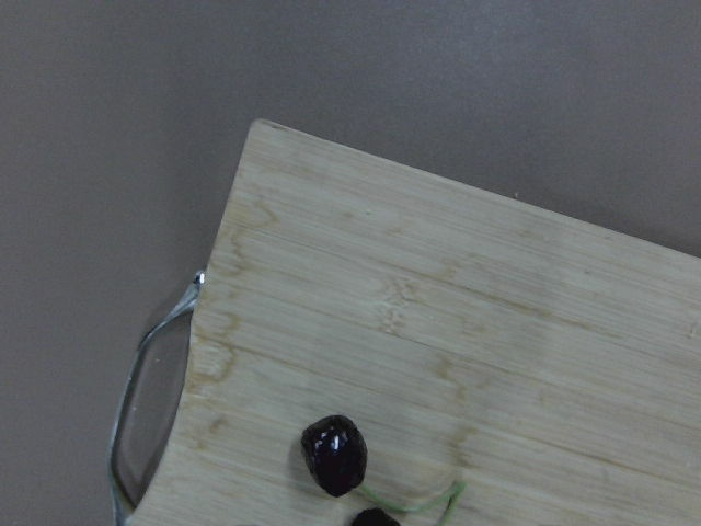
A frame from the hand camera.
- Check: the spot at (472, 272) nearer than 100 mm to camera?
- nope
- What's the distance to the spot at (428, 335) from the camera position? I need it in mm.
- 195 mm
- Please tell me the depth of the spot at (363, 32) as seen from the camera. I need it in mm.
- 207 mm
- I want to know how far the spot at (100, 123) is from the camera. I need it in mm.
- 206 mm
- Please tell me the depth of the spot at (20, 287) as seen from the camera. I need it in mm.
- 207 mm
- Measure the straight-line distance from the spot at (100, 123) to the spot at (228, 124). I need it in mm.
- 52 mm
